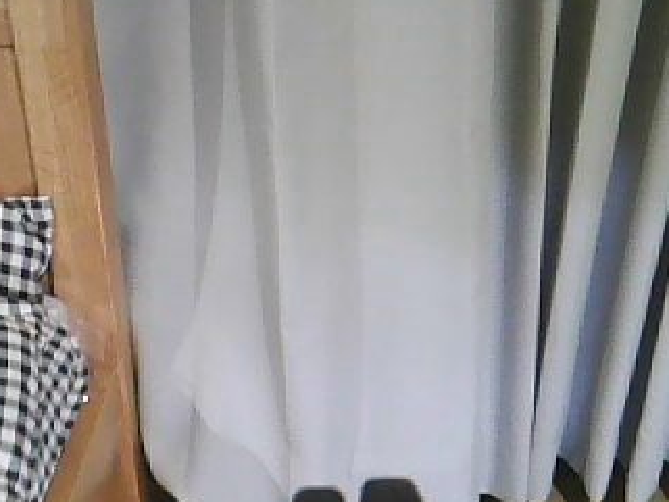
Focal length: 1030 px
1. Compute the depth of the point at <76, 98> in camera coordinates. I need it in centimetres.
97.9
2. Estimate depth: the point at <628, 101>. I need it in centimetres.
122.0
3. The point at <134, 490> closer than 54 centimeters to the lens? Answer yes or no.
no
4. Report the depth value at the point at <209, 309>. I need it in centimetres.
116.0
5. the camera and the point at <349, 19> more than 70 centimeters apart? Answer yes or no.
yes
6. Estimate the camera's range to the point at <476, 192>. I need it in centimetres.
108.1
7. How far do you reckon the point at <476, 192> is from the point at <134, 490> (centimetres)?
53.0
